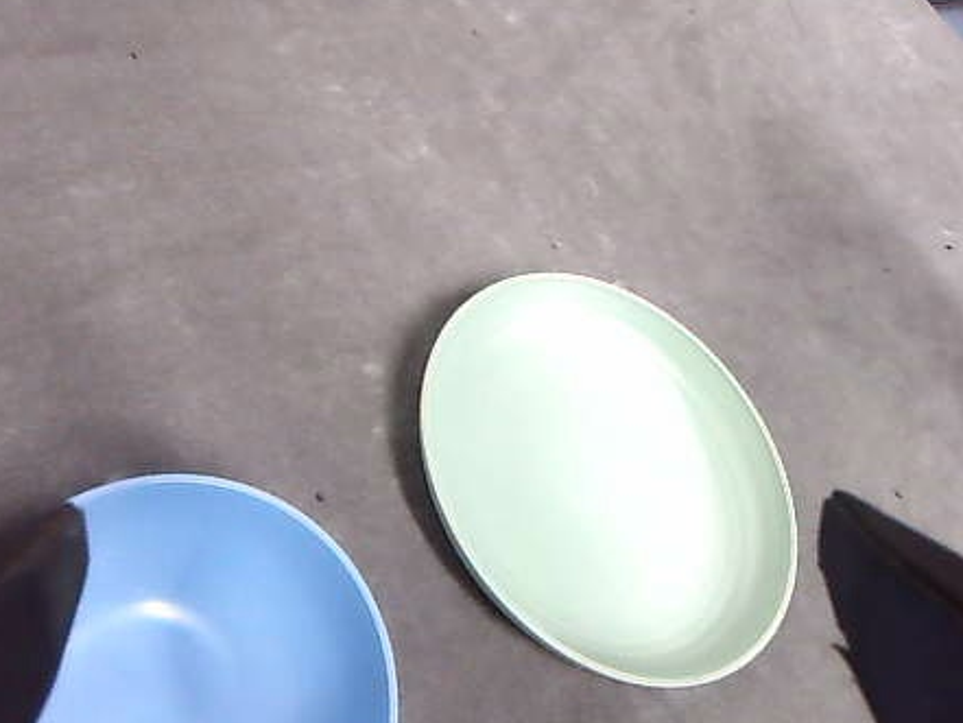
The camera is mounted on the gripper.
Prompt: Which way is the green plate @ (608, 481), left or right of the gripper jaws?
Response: right

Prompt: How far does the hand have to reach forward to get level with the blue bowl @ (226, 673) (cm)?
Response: The blue bowl @ (226, 673) is 17.2cm ahead.

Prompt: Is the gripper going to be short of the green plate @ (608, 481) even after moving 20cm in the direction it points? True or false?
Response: true

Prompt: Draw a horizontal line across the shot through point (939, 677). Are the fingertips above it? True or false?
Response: True.

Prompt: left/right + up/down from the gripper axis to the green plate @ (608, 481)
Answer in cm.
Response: Move 7.0cm right and 17.9cm down.

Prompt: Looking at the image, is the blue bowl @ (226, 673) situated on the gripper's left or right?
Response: From what I can see, left.

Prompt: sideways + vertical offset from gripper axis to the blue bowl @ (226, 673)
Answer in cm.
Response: You'd move 8.1cm left and 17.6cm down.

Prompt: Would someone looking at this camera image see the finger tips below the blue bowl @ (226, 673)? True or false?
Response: False.

